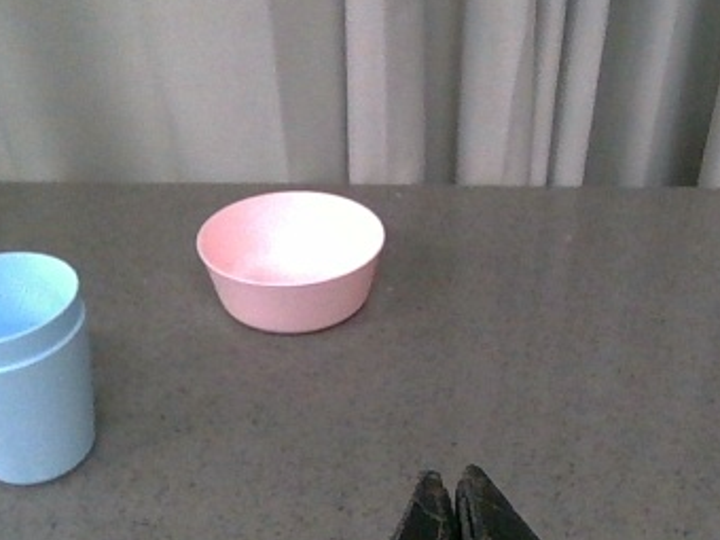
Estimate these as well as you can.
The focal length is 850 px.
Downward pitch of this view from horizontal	31°
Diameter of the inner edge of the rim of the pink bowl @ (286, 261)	0.116 meters
